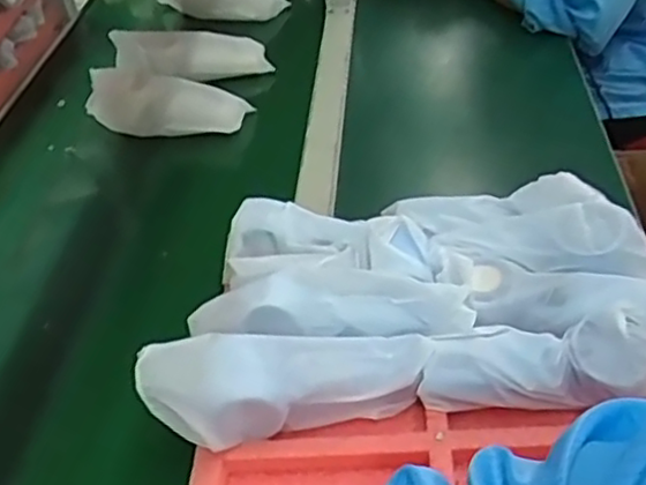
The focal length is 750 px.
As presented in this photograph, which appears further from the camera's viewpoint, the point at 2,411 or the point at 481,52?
the point at 481,52

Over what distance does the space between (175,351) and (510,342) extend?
9.18 inches

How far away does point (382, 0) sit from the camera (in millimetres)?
1190

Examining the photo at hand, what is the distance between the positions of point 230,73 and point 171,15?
27.0cm

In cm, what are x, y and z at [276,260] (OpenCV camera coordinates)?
(-3.7, 1.4, 59.8)

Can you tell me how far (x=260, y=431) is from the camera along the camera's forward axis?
20.61 inches

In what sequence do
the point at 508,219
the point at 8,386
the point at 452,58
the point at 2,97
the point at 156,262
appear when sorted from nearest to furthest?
the point at 508,219
the point at 8,386
the point at 156,262
the point at 2,97
the point at 452,58

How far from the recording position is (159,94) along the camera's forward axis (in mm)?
909

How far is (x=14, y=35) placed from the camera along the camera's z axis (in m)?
1.038

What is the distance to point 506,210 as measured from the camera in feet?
2.067

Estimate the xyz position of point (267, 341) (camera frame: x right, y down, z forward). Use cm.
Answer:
(-3.9, 6.9, 52.9)

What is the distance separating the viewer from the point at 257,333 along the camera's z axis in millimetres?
542

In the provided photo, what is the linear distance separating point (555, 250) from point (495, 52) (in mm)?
569

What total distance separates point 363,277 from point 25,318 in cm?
34.4

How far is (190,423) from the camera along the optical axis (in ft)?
1.633

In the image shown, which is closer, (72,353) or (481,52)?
(72,353)

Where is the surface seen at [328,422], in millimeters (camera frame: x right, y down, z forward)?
(4, 128, 538)

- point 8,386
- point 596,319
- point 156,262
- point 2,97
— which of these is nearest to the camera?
point 596,319

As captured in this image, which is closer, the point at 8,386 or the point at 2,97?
the point at 8,386

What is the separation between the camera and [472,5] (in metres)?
1.114

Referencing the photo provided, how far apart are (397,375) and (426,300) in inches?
2.36

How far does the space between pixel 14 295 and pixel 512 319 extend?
48.6 centimetres

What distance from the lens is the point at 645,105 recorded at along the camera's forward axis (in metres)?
1.306
